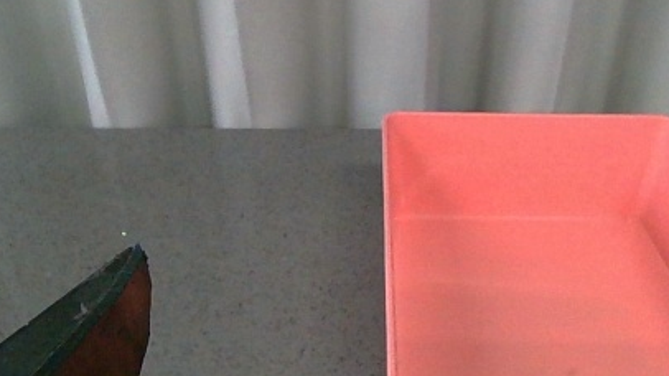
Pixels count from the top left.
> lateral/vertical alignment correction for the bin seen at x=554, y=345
4.9 inches right; 11.1 inches down
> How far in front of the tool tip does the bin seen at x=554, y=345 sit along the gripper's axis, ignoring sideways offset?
9.1 inches
